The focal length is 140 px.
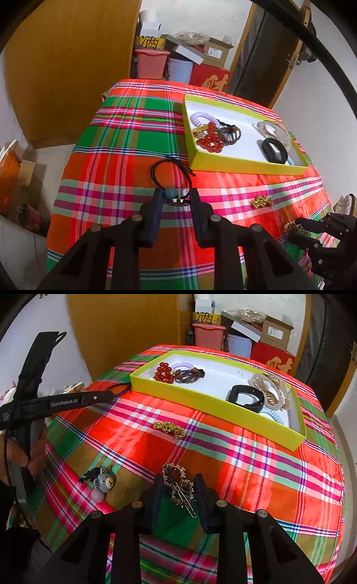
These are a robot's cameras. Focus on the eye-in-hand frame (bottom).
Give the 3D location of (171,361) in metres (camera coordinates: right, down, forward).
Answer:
(-0.014, -0.191, 0.275)

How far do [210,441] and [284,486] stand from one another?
10.8cm

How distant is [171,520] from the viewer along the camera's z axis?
0.364ft

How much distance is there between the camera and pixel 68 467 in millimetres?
142

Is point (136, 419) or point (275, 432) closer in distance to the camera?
point (275, 432)

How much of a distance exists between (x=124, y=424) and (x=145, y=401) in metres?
0.052

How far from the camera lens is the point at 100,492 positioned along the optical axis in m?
0.117

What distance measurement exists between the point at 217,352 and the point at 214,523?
1.452ft

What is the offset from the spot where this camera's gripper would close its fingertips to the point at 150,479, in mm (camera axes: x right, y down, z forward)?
(-29, 0, 6)

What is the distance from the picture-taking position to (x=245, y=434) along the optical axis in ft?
0.533

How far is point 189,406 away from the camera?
0.190m

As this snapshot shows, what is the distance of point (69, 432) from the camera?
180 millimetres

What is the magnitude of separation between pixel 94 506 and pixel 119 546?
3.85 inches

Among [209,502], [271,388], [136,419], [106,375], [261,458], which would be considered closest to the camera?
[209,502]

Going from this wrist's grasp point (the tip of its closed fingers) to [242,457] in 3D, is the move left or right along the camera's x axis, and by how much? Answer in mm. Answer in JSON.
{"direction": "right", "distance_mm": 72}

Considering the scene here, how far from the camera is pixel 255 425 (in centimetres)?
15.3

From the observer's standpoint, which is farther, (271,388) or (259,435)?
(271,388)

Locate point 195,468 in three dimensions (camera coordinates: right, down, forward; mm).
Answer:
(19, 25, 140)

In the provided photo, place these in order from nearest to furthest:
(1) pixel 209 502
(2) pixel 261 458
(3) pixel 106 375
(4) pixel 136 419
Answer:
(1) pixel 209 502 < (2) pixel 261 458 < (4) pixel 136 419 < (3) pixel 106 375

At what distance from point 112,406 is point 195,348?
33.5 centimetres

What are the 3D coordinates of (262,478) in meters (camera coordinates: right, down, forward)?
(0.094, 0.038, 0.127)

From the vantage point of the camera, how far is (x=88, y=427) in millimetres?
182

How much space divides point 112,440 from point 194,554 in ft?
0.530

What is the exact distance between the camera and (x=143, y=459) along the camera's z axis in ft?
0.489

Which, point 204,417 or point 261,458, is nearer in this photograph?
point 261,458

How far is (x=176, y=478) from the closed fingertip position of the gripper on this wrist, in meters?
0.004

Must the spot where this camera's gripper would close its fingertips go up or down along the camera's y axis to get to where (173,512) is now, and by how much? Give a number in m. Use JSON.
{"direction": "down", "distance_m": 0.026}
